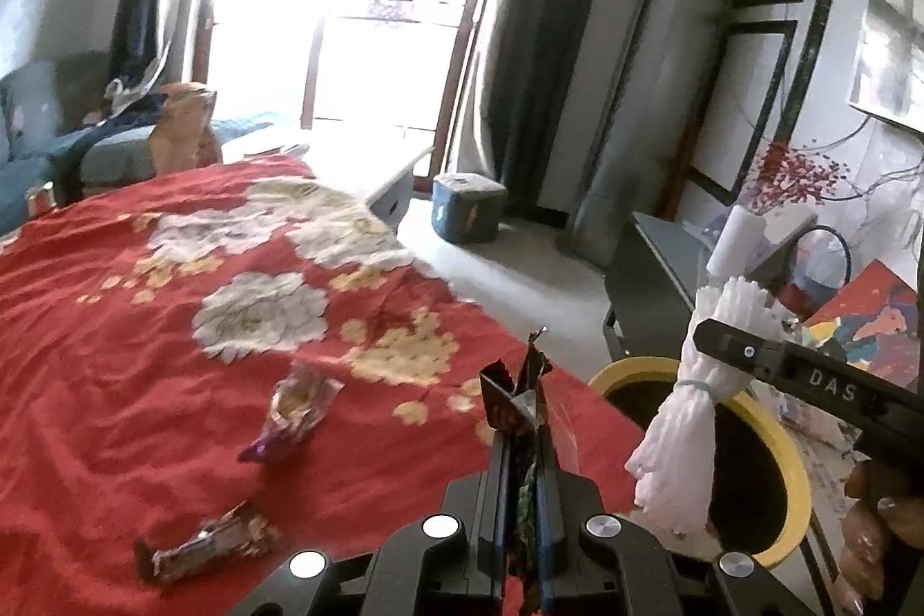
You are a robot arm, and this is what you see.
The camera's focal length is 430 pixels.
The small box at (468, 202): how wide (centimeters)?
31.2 centimeters
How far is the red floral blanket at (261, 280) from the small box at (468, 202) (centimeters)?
147.7 centimeters
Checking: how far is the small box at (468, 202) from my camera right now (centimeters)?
168.6 centimeters
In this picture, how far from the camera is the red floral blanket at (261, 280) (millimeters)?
307 millimeters
